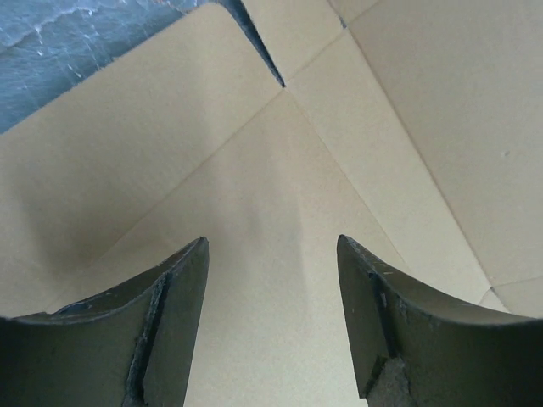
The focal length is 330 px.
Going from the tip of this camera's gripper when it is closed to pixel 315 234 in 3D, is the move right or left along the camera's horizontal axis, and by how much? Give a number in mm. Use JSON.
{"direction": "right", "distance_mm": 26}

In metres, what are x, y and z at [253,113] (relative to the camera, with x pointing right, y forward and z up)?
(-0.013, 0.187, 0.051)

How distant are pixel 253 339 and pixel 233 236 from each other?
2.29 inches

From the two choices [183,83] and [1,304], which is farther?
[183,83]

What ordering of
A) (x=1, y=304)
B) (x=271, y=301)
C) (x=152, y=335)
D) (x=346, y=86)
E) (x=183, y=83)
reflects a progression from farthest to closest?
(x=346, y=86) > (x=271, y=301) > (x=183, y=83) > (x=1, y=304) > (x=152, y=335)

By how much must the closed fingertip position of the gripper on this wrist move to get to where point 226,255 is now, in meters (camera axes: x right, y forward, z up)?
(-0.025, 0.026, -0.008)

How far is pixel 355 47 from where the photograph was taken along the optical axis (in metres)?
0.232

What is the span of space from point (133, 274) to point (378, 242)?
16.3 cm

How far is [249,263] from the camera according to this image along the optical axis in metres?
0.182

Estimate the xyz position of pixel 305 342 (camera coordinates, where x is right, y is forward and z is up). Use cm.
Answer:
(1.7, 20.0, -8.3)

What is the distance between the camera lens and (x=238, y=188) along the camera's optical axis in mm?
180

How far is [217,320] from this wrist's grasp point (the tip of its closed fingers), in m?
0.055

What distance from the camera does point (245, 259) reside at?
0.594ft

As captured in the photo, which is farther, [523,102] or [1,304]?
[523,102]

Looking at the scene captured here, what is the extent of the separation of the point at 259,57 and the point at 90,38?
0.086 meters

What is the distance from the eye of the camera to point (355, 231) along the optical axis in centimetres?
22.5

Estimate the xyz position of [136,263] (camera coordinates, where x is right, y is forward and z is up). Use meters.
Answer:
(-0.064, 0.151, -0.027)

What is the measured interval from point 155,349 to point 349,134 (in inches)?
7.21

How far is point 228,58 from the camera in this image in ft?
0.589

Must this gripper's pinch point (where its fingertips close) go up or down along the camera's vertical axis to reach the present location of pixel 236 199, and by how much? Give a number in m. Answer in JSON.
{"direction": "up", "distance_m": 0.021}

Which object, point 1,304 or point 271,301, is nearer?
point 1,304

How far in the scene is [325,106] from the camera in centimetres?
21.5

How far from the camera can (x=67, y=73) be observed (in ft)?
0.457

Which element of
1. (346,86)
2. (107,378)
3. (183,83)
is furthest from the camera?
(346,86)

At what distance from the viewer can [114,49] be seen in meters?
0.150

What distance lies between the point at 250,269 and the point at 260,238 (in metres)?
0.017

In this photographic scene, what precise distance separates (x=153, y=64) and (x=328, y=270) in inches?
6.00
